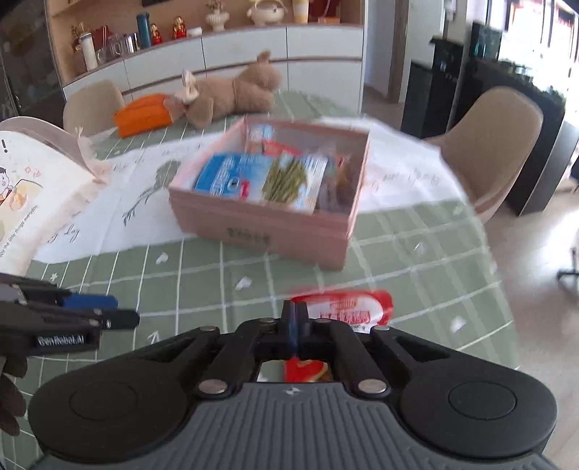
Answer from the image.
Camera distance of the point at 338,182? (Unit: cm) 31.3
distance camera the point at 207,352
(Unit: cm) 7.8
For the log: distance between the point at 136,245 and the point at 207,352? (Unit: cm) 28.2
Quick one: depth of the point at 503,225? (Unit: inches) 54.5
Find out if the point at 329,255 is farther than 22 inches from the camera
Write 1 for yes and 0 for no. 0
